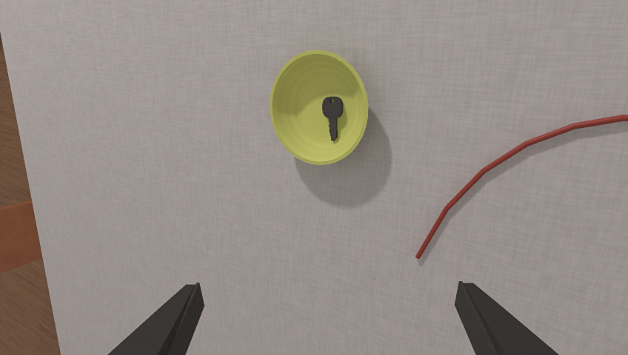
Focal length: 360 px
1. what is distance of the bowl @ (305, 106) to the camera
about 32.8cm
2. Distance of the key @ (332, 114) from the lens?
about 31.1cm
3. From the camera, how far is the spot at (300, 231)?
about 36.9cm
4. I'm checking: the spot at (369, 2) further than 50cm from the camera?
no
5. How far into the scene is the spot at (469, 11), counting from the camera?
about 25.0cm
